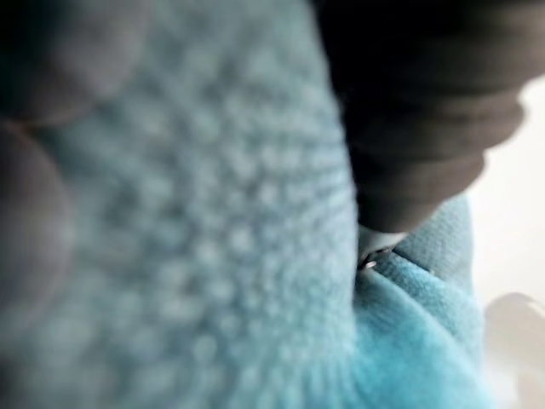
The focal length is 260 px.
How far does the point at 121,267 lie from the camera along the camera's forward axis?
3.2cm

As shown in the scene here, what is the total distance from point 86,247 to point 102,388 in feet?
0.05

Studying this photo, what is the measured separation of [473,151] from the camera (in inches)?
2.46

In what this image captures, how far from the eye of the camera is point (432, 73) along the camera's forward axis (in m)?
0.06

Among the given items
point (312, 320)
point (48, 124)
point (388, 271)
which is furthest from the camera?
point (388, 271)

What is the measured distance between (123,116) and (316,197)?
35mm

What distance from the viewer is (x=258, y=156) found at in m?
0.04

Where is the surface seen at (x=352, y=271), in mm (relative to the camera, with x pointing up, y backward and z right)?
(-16, -69, 19)

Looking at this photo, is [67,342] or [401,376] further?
[401,376]

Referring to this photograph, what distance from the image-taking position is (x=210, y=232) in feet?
0.12

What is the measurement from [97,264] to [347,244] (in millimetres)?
53

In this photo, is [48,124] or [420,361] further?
[420,361]

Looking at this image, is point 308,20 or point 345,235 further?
point 345,235

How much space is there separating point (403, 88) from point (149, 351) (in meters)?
0.08

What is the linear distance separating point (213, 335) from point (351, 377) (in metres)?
0.04

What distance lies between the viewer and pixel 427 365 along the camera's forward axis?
0.07 meters

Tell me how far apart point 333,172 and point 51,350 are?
5.2 cm

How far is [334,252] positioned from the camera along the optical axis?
0.194 ft

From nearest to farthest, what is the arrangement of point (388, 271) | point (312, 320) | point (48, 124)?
point (48, 124) → point (312, 320) → point (388, 271)

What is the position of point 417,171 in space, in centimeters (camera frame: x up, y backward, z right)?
(1.0, -6.8, 3.6)

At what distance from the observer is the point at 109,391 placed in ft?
0.10

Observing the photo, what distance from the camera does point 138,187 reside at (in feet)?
0.11

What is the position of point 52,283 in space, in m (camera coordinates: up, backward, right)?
(-0.008, -0.028, -0.025)
